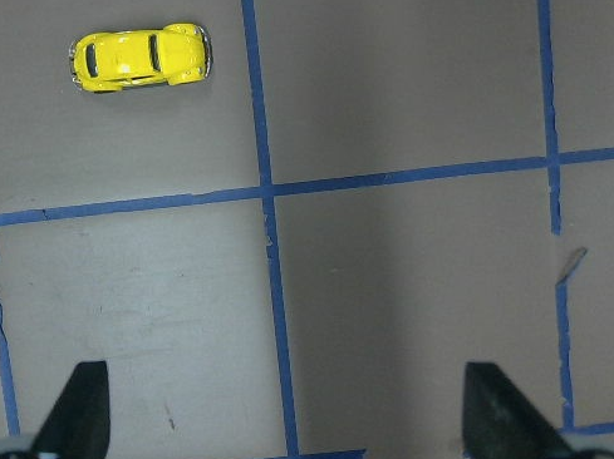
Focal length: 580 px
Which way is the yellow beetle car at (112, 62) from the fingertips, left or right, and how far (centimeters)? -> 11.1cm left, more or less.
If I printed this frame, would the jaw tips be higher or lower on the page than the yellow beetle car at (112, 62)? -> The jaw tips are lower in the frame.
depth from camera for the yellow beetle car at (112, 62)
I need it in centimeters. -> Approximately 45.7cm.
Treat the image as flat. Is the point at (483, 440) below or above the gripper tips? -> The point at (483, 440) appears below the gripper tips in the image.
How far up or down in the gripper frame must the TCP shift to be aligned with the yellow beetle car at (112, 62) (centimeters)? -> Around 10.9cm up, I think.
